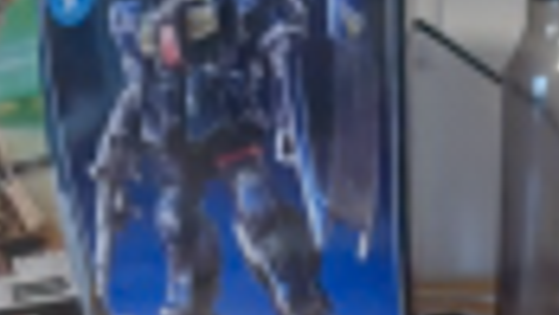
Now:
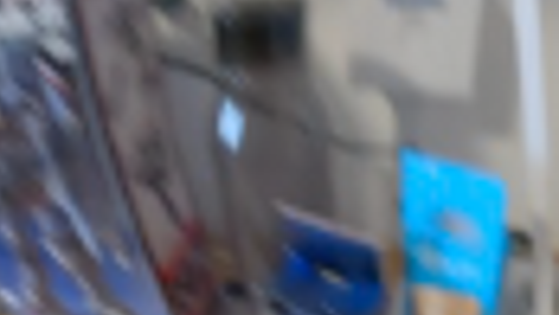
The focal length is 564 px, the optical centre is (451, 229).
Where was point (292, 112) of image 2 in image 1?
out of view
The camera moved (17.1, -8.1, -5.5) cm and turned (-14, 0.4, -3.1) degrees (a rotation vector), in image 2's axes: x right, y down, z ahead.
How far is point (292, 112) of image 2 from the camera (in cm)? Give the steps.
In image 1: out of view, so can't triangulate
Depth by eye ≈ 28.8 cm
